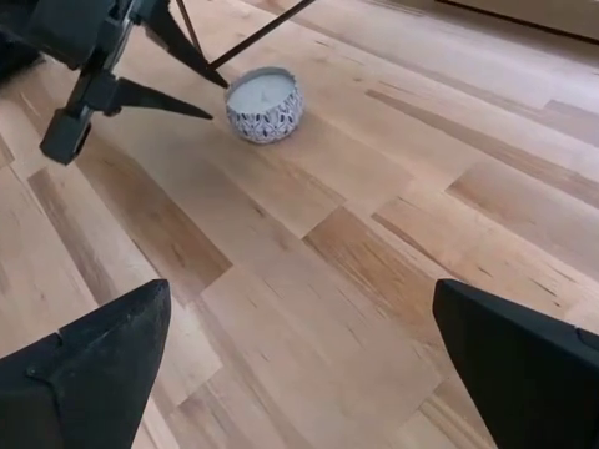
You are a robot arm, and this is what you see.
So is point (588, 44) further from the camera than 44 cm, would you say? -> no
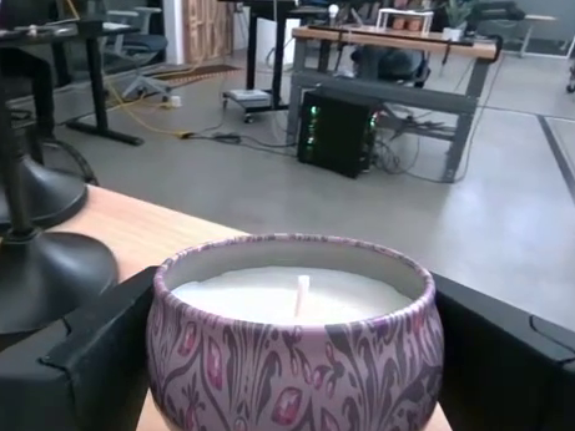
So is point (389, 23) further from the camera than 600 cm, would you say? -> no
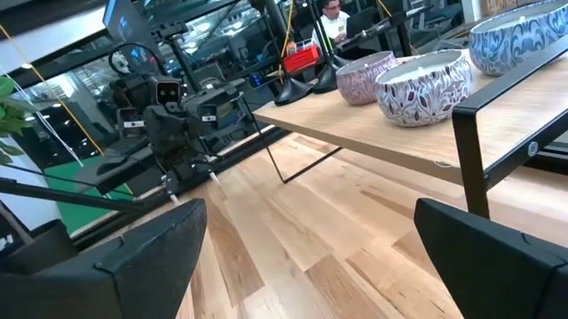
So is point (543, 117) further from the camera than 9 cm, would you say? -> yes
